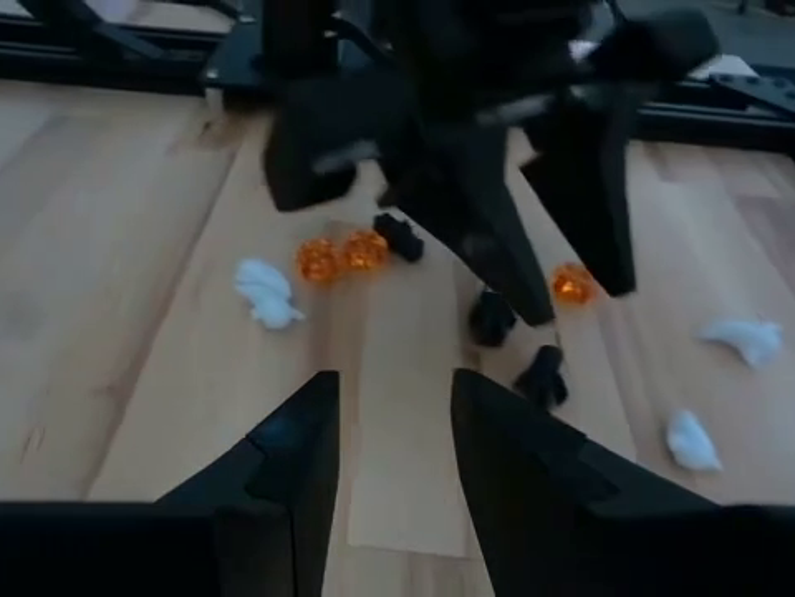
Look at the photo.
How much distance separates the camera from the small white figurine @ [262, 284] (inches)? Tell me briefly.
Roughly 10.1 inches.
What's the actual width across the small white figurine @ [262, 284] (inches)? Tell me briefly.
Maybe 0.8 inches.
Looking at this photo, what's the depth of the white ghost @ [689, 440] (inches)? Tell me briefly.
8.2 inches.
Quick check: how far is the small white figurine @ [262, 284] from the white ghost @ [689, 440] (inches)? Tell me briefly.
Looks like 7.5 inches.
